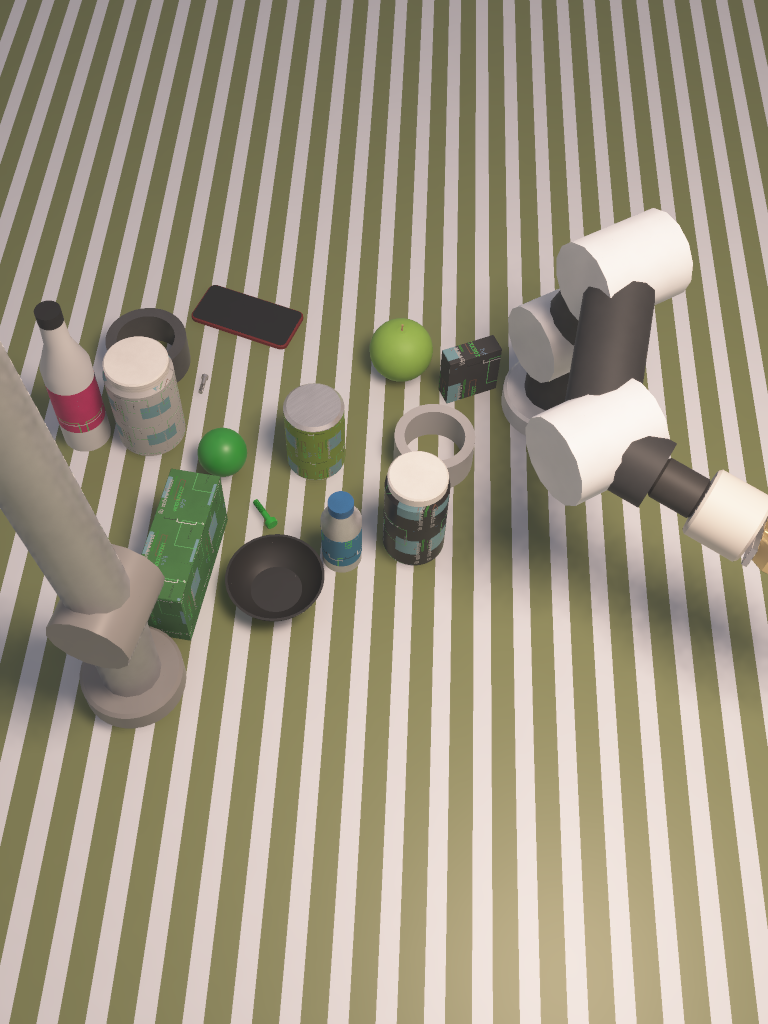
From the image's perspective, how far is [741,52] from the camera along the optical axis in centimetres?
194.8

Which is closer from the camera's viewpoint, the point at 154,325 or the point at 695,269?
the point at 154,325

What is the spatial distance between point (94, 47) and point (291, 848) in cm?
138.7

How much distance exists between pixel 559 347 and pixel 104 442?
589 millimetres

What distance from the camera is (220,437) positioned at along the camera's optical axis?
1.418 m

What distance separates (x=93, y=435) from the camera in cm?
145.8

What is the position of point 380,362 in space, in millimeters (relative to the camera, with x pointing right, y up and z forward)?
(-5, 195, 1505)

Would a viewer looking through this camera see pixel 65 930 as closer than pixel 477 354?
Yes

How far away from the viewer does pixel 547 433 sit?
1.139 meters

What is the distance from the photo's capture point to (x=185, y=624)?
1302 mm

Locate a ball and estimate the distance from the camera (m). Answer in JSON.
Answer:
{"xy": [222, 452], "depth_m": 1.414}

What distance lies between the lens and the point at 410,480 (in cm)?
129.0

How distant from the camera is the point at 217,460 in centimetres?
141.6

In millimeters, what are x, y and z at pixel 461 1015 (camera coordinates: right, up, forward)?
(75, -491, 1125)

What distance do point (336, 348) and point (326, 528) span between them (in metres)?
0.354

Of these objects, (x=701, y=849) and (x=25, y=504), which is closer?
(x=25, y=504)

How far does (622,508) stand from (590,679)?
24.2cm

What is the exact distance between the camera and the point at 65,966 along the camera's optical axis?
1143mm
